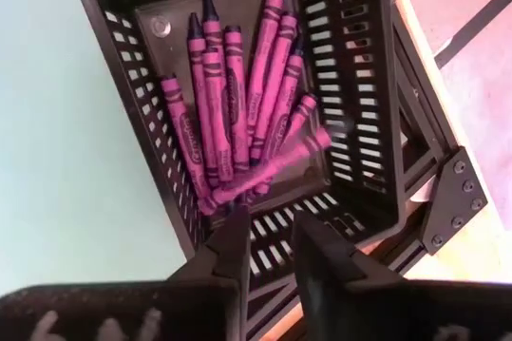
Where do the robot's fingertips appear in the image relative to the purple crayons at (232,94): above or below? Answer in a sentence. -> In the image, the robot's fingertips are below the purple crayons at (232,94).
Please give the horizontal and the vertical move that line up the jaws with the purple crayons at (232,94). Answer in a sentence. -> In its own frame, the gripper should go toward the purple crayons at (232,94) by 1.7 centimeters to the left and 3.7 centimeters up.
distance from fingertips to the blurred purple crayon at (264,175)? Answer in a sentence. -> The separation between the fingertips and the blurred purple crayon at (264,175) measures 6.9 centimeters.
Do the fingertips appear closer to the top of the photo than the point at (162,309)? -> Yes.
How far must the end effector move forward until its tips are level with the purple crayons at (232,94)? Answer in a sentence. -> The purple crayons at (232,94) lie ahead of the gripper tips, along the gripper axis, by 7.1 centimeters.
